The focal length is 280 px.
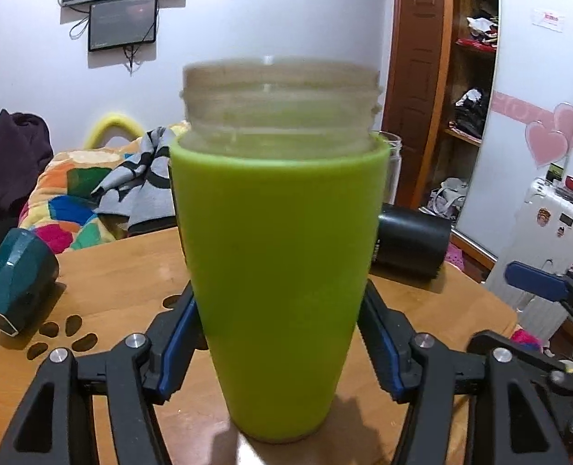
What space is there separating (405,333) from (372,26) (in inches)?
101.62

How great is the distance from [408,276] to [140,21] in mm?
1694

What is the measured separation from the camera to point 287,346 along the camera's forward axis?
0.248 feet

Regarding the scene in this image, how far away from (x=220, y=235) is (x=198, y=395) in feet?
0.50

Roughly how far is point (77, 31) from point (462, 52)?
214.2cm

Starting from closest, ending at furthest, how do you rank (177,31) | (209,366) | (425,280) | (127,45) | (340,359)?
(340,359) → (209,366) → (425,280) → (127,45) → (177,31)

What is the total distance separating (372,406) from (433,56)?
7.793ft

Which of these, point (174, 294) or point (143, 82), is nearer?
point (174, 294)

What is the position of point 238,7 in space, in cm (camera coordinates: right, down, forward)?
(-29.7, -139.3, 132.5)

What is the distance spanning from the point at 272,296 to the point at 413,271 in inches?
9.44

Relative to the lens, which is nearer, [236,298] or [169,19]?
[236,298]

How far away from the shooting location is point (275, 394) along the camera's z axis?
94 millimetres

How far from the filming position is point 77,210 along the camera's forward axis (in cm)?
55.3

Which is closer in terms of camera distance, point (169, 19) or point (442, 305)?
point (442, 305)

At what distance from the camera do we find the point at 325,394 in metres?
0.11

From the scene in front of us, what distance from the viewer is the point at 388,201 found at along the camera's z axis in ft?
1.06

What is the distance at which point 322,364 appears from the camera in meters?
0.09

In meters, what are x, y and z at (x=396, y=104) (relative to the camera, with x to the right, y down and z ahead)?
(0.968, -1.104, 2.146)

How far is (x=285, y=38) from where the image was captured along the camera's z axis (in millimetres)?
1596

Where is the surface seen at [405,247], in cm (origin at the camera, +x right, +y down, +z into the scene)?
(11.2, 1.5, 25.0)

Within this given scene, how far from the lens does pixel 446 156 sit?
4.764ft

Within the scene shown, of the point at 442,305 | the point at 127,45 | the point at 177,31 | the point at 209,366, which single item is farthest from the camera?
the point at 177,31

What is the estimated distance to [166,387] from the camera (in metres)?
0.06
